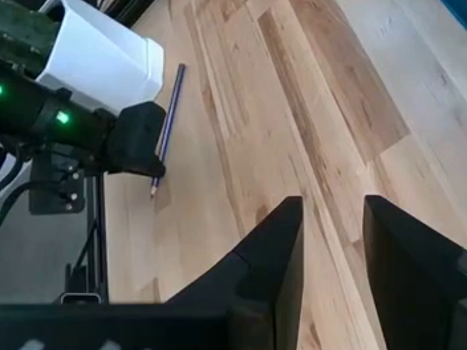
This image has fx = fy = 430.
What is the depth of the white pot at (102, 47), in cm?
51.6
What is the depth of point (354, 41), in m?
0.384
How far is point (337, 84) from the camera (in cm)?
38.1
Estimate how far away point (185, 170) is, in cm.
48.7
